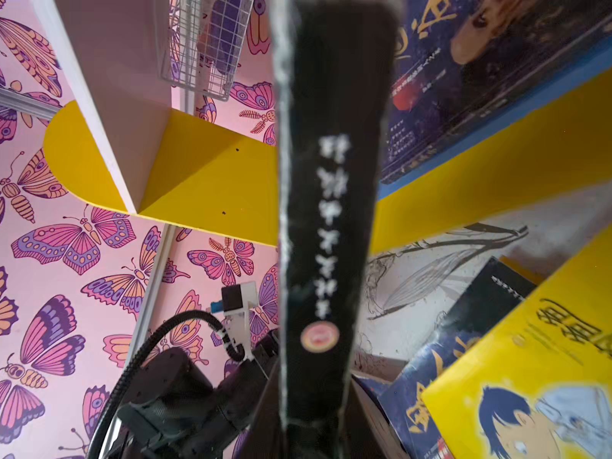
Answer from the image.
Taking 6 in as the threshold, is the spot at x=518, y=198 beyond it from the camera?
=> Yes.
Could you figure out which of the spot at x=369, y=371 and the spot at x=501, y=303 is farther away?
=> The spot at x=369, y=371.
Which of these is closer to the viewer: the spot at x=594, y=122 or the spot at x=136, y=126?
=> The spot at x=594, y=122.
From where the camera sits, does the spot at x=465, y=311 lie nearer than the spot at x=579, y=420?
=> No.
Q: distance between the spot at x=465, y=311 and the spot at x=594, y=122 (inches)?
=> 7.7 in.
